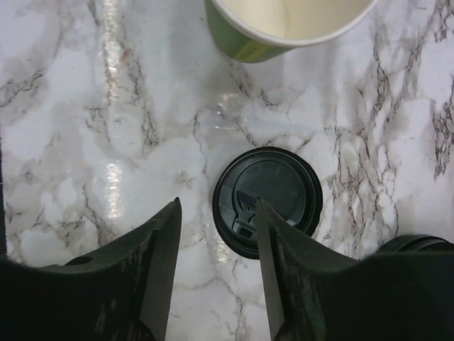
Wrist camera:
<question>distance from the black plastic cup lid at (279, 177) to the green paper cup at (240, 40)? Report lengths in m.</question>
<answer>I'd say 0.122 m.</answer>
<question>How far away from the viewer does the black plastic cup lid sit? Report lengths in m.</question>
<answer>The depth is 0.238 m.</answer>
